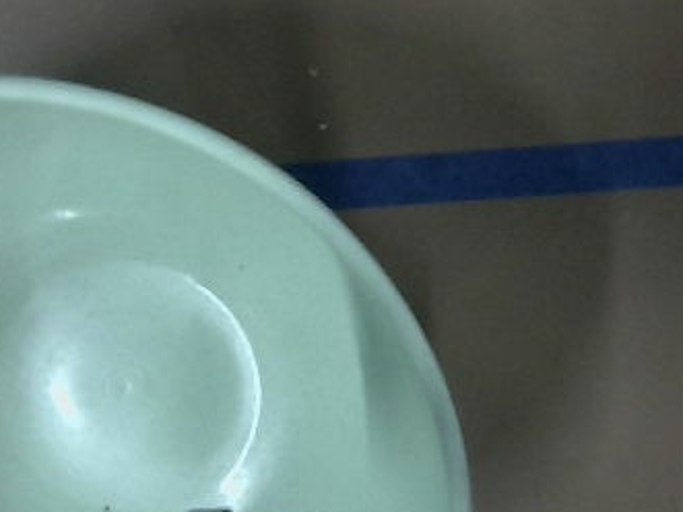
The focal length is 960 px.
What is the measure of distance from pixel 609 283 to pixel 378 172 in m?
0.051

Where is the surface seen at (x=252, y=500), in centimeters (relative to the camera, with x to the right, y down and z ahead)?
(-1.8, 4.9, 19.7)

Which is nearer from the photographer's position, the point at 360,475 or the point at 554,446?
the point at 360,475

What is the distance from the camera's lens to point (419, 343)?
13.7cm

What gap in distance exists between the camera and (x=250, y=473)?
0.196 m

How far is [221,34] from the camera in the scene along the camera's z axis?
183mm

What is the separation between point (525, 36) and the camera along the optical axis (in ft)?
0.586

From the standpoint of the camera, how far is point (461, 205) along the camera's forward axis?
0.187 meters

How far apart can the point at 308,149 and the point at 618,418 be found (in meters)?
0.083

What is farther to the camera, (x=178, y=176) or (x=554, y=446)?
(x=554, y=446)

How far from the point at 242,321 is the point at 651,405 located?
0.084 m

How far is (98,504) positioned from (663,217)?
0.128 metres

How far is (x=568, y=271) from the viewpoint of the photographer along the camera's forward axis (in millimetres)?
189

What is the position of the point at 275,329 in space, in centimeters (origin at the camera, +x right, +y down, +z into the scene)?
(-1.2, 1.4, 18.4)

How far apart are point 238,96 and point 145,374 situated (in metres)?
0.058

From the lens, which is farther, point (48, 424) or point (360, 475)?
point (48, 424)

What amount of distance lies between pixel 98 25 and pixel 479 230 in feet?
0.274

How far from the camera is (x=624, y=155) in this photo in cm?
18.3

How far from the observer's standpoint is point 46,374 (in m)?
0.198

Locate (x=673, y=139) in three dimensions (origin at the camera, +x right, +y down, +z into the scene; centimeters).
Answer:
(6.4, -2.2, 18.1)

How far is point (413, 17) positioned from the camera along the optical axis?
17.9 centimetres
